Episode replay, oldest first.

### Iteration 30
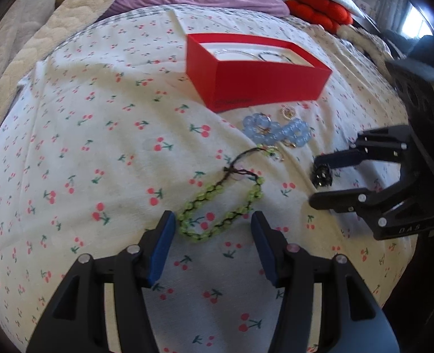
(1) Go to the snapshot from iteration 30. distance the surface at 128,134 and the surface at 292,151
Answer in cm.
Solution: 15.5 centimetres
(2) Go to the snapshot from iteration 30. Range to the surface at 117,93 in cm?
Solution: 15.7 centimetres

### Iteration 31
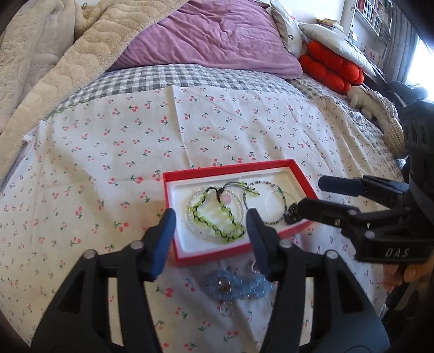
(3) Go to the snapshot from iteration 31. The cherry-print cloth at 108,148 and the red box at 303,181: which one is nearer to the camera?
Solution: the red box
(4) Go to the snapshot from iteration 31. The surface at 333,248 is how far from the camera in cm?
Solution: 18.7 centimetres
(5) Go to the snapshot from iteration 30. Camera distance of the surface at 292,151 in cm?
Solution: 16.0 centimetres
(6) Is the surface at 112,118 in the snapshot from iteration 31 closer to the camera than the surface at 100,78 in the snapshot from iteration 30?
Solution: nope
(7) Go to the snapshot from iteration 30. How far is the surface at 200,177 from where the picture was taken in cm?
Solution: 13.1 centimetres
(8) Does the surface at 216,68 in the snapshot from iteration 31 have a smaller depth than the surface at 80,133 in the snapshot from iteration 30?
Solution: nope
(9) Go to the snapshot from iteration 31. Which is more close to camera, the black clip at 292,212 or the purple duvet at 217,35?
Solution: the black clip
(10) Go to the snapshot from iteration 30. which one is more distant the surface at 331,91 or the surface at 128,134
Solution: the surface at 331,91
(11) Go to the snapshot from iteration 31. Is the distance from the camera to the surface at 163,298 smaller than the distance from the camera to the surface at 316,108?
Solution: yep
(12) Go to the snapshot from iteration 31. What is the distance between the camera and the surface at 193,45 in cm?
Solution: 43.9 centimetres
